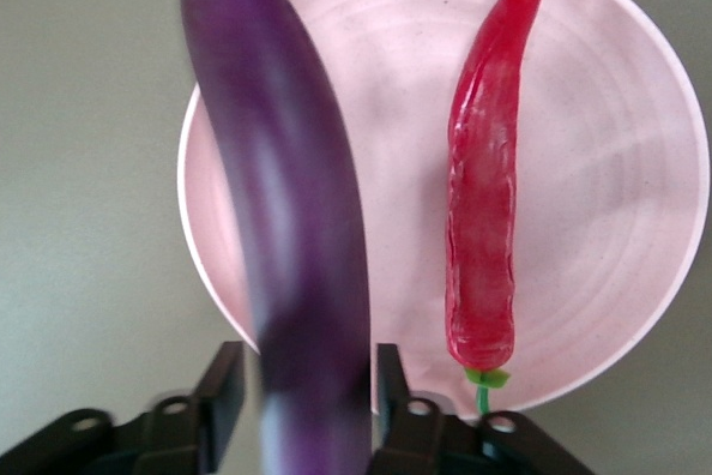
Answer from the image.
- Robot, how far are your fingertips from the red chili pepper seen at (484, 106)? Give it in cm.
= 11.0
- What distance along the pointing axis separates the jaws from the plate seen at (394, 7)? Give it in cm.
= 1.2
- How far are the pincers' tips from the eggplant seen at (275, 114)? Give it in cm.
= 9.0
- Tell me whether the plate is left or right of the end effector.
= right
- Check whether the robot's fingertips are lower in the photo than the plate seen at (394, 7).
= yes
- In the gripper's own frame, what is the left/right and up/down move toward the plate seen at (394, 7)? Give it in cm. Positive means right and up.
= 3.1, 12.7
